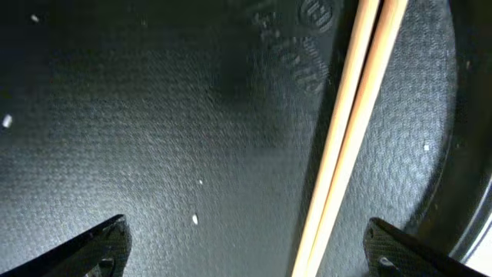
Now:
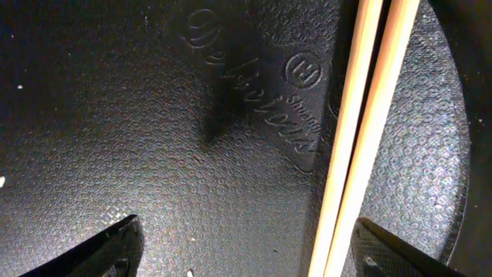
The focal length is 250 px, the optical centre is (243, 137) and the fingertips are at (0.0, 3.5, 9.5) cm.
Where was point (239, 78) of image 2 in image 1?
[256, 17]
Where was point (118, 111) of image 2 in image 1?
[136, 48]
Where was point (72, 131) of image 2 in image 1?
[86, 68]
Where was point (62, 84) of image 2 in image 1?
[80, 16]
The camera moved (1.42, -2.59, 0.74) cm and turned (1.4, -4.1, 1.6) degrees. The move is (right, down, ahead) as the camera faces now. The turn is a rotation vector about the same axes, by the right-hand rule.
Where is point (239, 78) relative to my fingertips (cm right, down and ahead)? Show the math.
Same point in image 1: (256, 17)
Lens distortion: small
Without the rotation = (256, 17) rotated by (-1.4, 4.1, -1.6) degrees = (271, 23)
Parallax in y = 23 - 78 = -55 px
Pixels from centre = 23 - 137 = -114 px
Depth = (focal length * move down - pixels from centre * move ahead) / parallax = (250 * (-2.59) - (-114) * 0.74) / (-55) = (-647.5 - (-84.36)) / (-55) = -563.14 / (-55) = 10.2 cm
Right of the camera = (x - centre x) * depth / focal length = (239 - 243) * 10.2 / 250 = -0.2 cm
Down from the camera = (y - centre y) * depth / focal length = (78 - 137) * 10.2 / 250 = -2.4 cm
Offset = (right, down, depth) - fingertips = (-0.2, -2.4, 10.2) - (0.0, 3.5, 9.5) = (-0.2, -5.9, 0.7) cm
Between the fingers? no
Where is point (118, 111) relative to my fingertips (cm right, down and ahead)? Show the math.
Same point in image 1: (136, 48)
Lens distortion: small
Without the rotation = (136, 48) rotated by (-1.4, 4.1, -1.6) degrees = (155, 60)
Parallax in y = 60 - 111 = -51 px
Pixels from centre = 60 - 137 = -77 px
Depth = (focal length * move down - pixels from centre * move ahead) / parallax = (250 * (-2.59) - (-77) * 0.74) / (-51) = (-647.5 - (-56.98)) / (-51) = -590.52 / (-51) = 11.6 cm
Right of the camera = (x - centre x) * depth / focal length = (118 - 243) * 11.6 / 250 = -5.8 cm
Down from the camera = (y - centre y) * depth / focal length = (111 - 137) * 11.6 / 250 = -1.2 cm
Offset = (right, down, depth) - fingertips = (-5.8, -1.2, 11.6) - (0.0, 3.5, 9.5) = (-5.8, -4.7, 2.1) cm
Between the fingers? no
